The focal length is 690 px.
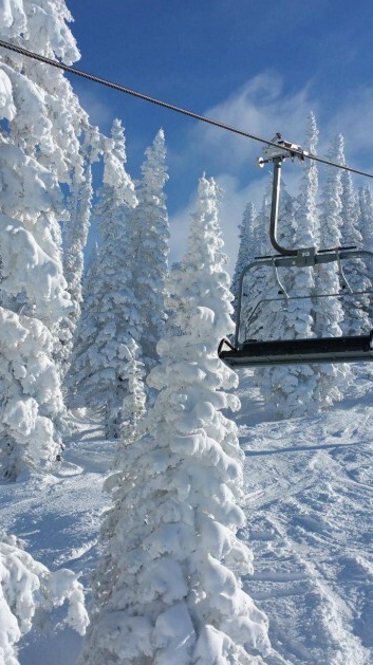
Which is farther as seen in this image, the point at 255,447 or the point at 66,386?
the point at 66,386

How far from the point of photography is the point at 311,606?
1899 cm

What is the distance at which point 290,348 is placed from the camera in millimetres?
6954

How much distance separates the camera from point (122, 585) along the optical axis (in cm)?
1367

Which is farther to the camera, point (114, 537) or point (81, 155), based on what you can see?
point (114, 537)

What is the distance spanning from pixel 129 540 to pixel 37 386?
6.09 meters

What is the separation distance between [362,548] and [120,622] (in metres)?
11.7

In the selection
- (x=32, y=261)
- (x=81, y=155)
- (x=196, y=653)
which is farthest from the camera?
(x=196, y=653)

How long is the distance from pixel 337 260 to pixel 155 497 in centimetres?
819

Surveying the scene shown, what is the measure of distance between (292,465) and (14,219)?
78.1ft

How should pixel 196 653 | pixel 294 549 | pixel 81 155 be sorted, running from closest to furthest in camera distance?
1. pixel 81 155
2. pixel 196 653
3. pixel 294 549

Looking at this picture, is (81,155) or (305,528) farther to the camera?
(305,528)

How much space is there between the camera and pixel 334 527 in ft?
78.4

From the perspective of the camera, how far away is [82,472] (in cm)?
3337

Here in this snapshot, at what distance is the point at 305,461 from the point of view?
100.0 ft

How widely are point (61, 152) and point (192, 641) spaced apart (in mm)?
8790

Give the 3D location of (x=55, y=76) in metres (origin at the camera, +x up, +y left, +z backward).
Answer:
(3.49, 1.79, -9.29)

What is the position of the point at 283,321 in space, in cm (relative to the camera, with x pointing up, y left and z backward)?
(71, -629, -4511)

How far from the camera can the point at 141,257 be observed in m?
42.6

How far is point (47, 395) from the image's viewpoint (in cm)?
881

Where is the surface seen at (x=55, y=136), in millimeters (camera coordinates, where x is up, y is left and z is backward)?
(2689, 1802, -9383)

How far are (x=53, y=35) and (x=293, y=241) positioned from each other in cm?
3845

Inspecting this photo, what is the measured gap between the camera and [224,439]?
14.1m
